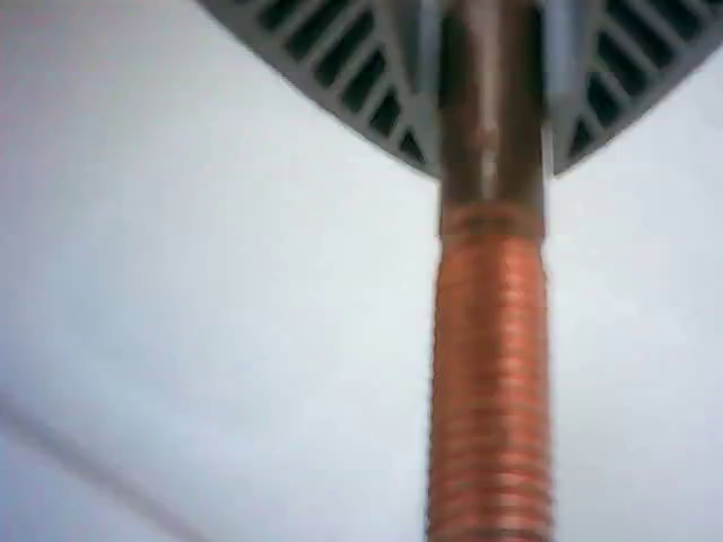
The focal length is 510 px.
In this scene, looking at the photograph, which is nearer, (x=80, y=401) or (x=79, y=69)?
(x=79, y=69)

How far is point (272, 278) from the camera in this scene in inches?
7.08

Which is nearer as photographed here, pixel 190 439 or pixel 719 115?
pixel 719 115

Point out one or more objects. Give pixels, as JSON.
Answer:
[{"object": "copper bolt", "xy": [491, 372]}]

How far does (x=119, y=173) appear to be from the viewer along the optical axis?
0.536 feet

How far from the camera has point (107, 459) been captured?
0.220m

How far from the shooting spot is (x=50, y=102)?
0.504 ft

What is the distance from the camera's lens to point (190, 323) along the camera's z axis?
189 millimetres

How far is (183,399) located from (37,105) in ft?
0.382

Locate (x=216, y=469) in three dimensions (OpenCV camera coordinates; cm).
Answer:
(-5.7, 8.8, 22.2)

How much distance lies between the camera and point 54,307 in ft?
0.612

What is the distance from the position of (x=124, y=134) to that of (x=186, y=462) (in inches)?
5.48

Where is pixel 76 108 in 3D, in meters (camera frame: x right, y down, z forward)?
(-0.082, -0.047, 0.155)

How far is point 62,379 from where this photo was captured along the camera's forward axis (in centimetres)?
20.1

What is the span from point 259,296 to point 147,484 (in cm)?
11.1

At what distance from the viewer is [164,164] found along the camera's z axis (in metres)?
0.162

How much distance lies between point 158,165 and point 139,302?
0.053 m
